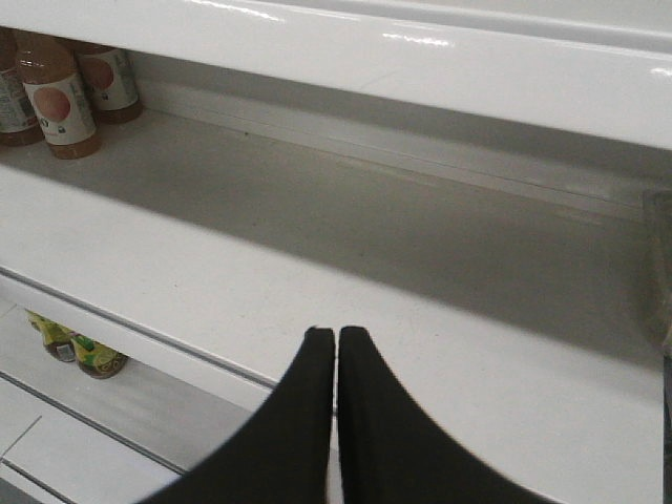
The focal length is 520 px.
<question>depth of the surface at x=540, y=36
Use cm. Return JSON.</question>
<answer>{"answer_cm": 17.9}</answer>
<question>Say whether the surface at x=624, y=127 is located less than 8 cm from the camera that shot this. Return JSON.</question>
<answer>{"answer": false}</answer>
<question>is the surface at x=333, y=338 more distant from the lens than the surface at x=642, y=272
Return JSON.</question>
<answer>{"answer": false}</answer>
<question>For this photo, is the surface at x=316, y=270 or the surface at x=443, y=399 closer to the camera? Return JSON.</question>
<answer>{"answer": "surface at x=443, y=399"}</answer>
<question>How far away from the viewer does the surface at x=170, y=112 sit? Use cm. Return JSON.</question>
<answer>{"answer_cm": 77.7}</answer>
